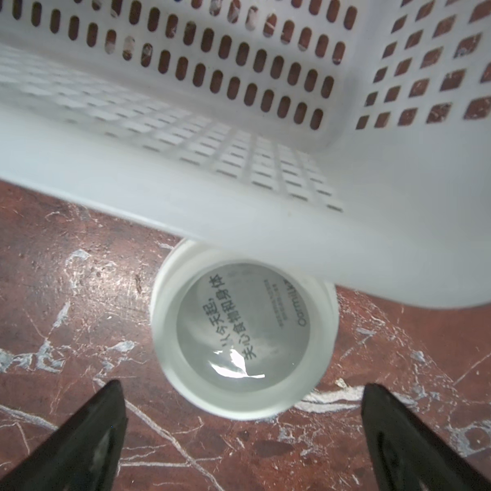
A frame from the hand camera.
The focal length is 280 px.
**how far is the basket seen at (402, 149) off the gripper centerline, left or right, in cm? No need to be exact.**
My estimate is 6 cm to the right.

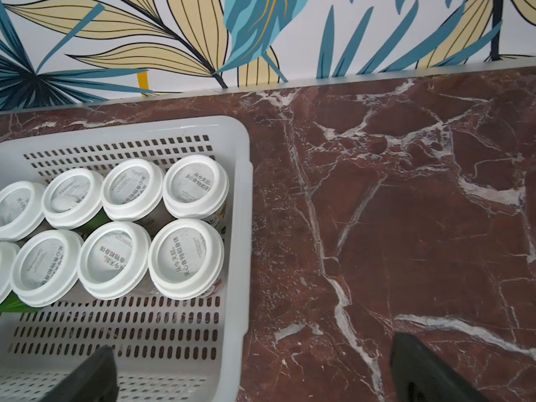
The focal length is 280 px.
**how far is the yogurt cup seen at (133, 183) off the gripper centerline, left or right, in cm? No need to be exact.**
My estimate is 14 cm to the left.

